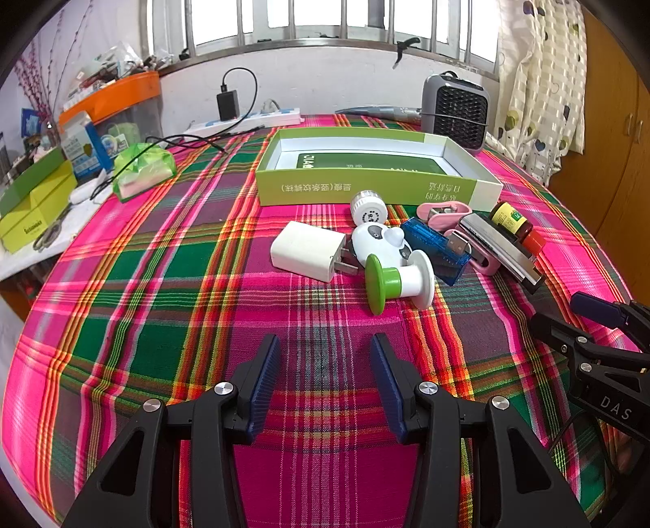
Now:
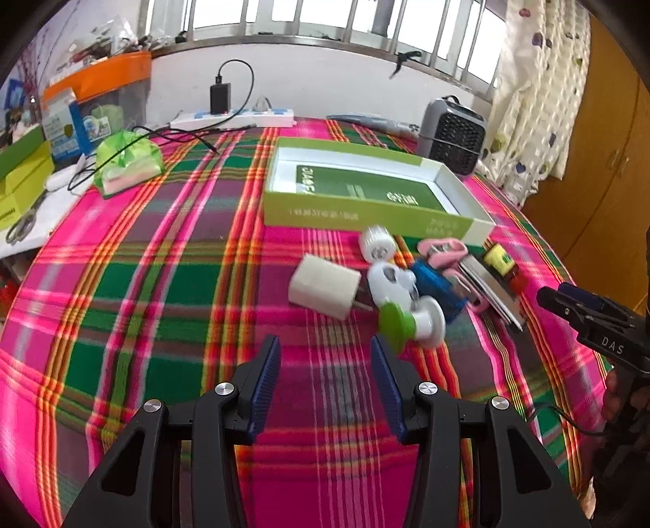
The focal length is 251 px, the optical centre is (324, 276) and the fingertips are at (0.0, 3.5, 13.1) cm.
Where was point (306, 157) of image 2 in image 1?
[309, 145]
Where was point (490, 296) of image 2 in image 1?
[500, 254]
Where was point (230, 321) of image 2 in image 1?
[217, 288]
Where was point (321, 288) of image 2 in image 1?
[304, 251]
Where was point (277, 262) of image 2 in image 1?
[269, 235]
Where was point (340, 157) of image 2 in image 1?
[342, 141]
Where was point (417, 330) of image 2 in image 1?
[402, 284]
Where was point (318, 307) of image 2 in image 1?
[301, 270]
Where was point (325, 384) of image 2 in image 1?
[302, 345]
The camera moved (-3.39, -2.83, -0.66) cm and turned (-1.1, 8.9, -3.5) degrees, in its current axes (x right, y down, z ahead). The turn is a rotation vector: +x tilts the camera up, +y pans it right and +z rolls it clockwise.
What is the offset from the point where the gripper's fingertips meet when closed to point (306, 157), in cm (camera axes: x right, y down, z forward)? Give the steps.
In image 1: (309, 145)
Lens distortion: significant, but it mostly cancels in the depth
Corrected for the turn = (309, 145) rotated by (1.1, -8.9, 3.5) degrees = (277, 134)
Parallax in x = 277 − 306 = -29 px
Pixels from centre = 277 − 324 = -47 px
Depth = (focal length × move right − pixels from centre × move ahead) / parallax = (251 × (-3.39) − (-47) × (-0.66)) / (-29) = (-850.89 − 31.02) / (-29) = -881.91 / (-29) = 30.4 cm
Right of the camera ≈ -2.3 cm
Down from the camera ≈ -15.6 cm
Offset = (right, down, depth) − fingertips = (-2.3, -15.6, 30.4) − (0.0, 3.5, 13.1) = (-2.3, -19.1, 17.3) cm
Is that point where the fingertips would close? no
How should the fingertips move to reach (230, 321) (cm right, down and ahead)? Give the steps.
In image 1: (217, 288)
Lens distortion: small
Corrected for the turn = (217, 288) rotated by (1.1, -8.9, 3.5) degrees = (167, 276)
Parallax in x = 167 − 230 = -63 px
Pixels from centre = 167 − 324 = -157 px
Depth = (focal length × move right − pixels from centre × move ahead) / parallax = (251 × (-3.39) − (-157) × (-0.66)) / (-63) = (-850.89 − 103.62) / (-63) = -954.51 / (-63) = 15.2 cm
Right of the camera ≈ -6.1 cm
Down from the camera ≈ 2.9 cm
Offset = (right, down, depth) − fingertips = (-6.1, 2.9, 15.2) − (0.0, 3.5, 13.1) = (-6.1, -0.6, 2.1) cm
Is that point where the fingertips would close? no
